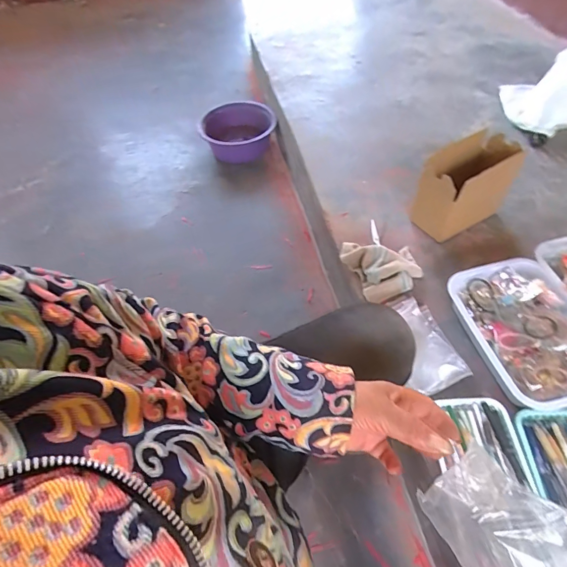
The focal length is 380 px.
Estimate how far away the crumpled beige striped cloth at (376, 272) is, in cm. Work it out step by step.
Endpoints: (348, 268), (421, 268)
Real size ≈ 16.5 cm
Size in pixels = 421 − 348 = 73 px
Distance from the camera = focal length × real size / size in pixels = 380 × 16.5 / 73 = 85.9 cm
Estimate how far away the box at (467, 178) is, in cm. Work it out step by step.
Endpoints: (500, 133), (437, 242)
Real size ≈ 28.6 cm
Size in pixels = √((500 − 437)² + (242 − 133)²) = 126 px
Distance from the camera = focal length × real size / size in pixels = 380 × 28.6 / 126 = 86.3 cm
